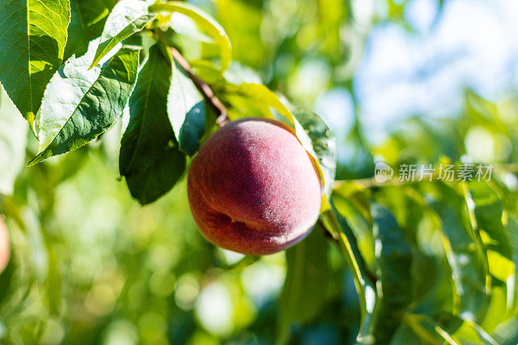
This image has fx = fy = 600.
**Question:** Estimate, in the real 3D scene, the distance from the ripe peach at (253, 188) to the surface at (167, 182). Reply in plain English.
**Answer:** 57 mm

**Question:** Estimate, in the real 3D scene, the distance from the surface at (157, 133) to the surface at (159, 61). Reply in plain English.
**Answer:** 40 mm

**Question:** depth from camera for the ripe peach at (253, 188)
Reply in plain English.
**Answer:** The depth is 300 mm.

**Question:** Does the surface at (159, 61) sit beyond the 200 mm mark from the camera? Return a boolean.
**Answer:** true

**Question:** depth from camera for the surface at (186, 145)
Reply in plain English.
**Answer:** 318 mm or so.

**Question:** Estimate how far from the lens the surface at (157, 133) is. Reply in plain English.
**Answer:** That's 323 mm.

